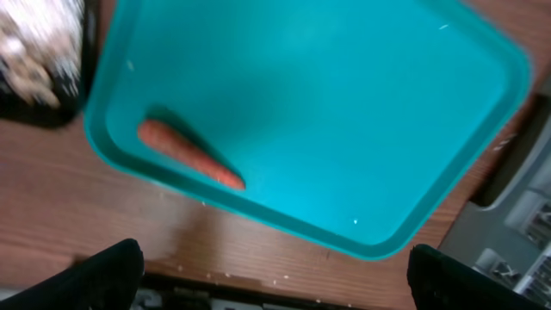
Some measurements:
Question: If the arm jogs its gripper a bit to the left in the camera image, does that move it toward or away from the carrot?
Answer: toward

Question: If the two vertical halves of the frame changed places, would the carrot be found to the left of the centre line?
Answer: no

